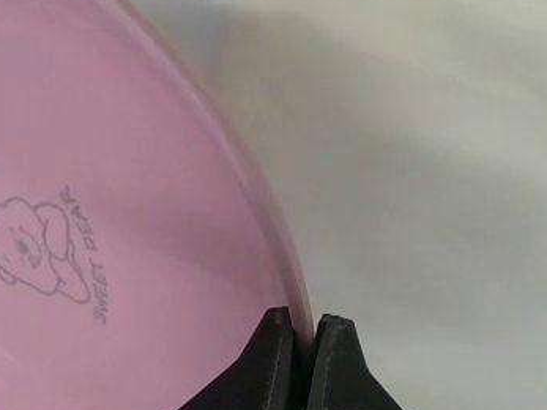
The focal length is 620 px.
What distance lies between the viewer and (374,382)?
0.097 m

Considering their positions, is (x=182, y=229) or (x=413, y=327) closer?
(x=182, y=229)

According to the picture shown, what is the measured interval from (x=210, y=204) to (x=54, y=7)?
5.6 centimetres

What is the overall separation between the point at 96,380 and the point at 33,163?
0.067 m

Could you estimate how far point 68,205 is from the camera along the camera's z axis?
0.561 feet

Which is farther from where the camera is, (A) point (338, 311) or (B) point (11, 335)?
(A) point (338, 311)

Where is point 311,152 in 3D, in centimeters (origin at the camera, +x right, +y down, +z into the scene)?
(2.1, -2.7, 33.2)

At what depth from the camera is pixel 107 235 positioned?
0.558 ft

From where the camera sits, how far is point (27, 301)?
0.622 ft

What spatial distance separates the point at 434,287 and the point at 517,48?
0.138 m

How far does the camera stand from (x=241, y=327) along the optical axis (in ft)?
0.532

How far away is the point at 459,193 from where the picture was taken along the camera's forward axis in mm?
338

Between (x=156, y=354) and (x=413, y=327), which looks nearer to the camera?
(x=156, y=354)

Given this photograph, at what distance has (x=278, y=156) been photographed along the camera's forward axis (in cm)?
33.1

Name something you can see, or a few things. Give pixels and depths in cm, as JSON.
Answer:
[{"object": "pink plate", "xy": [18, 191], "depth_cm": 17.5}]

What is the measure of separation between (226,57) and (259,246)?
19.0cm

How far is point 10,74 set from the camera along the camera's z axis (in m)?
0.161

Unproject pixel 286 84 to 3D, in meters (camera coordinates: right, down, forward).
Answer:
(0.007, -0.061, 0.325)
